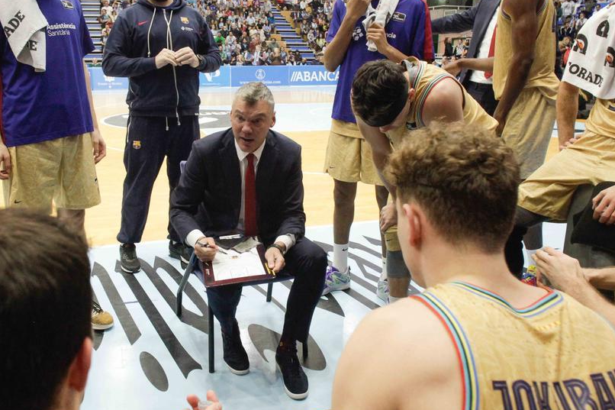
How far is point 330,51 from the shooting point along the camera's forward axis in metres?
3.23

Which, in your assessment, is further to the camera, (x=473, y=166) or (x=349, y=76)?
(x=349, y=76)

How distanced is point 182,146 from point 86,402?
1.77m

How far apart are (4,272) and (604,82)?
101 inches

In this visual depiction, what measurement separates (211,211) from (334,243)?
96 cm

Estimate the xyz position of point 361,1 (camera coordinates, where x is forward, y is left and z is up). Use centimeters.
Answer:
(304, -30, 116)

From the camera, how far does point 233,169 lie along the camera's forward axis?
2.59 meters

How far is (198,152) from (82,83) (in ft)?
2.40

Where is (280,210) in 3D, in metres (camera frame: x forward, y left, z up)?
(2.70, 0.14, -0.03)

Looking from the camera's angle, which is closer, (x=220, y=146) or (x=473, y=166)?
(x=473, y=166)

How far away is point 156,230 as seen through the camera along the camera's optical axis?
421 cm

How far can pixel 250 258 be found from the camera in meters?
2.46

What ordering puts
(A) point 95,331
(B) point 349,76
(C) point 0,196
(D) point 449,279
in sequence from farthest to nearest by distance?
(C) point 0,196 > (B) point 349,76 > (A) point 95,331 > (D) point 449,279

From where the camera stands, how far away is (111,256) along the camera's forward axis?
11.9 feet

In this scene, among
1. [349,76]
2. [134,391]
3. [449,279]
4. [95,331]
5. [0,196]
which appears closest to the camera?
[449,279]

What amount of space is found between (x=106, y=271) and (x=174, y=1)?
1.85 m

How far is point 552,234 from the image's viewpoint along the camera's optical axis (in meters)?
4.52

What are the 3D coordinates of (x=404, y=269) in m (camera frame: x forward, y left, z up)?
(2.82, -0.48, -0.33)

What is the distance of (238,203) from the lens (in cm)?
267

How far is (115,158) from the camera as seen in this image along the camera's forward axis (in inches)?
249

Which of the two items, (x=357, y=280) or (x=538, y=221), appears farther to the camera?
(x=357, y=280)

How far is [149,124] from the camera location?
3.36m

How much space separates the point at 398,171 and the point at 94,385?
5.91 ft
